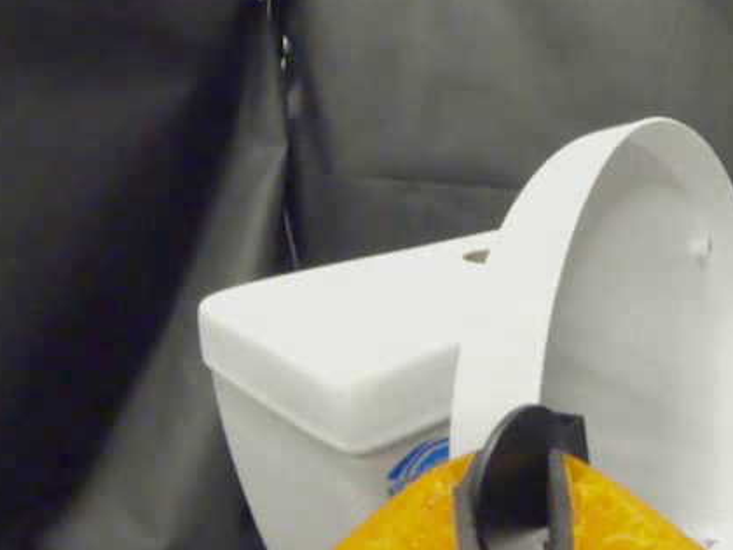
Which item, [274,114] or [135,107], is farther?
[274,114]

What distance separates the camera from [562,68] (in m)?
0.551

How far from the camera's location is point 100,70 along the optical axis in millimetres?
416

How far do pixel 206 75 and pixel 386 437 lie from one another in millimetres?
476

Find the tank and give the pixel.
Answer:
(335,355)

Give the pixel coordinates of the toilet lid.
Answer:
[622, 322]

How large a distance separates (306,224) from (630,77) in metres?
0.443

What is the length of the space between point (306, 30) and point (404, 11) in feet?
0.422

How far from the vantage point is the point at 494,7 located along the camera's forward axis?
561 millimetres

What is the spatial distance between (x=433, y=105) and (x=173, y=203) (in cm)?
31.2

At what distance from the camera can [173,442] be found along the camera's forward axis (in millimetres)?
477

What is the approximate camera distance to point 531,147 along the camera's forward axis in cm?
59.0

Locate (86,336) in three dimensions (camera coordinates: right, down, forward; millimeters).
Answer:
(-244, 61, 447)

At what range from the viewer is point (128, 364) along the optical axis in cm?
48.5

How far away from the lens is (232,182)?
24.02 inches

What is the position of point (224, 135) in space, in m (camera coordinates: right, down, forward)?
(-0.159, -0.165, 0.588)

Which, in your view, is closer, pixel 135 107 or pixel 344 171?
pixel 135 107

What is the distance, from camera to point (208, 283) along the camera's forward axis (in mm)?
575

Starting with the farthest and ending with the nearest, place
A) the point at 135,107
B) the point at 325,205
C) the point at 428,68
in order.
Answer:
the point at 325,205 → the point at 428,68 → the point at 135,107
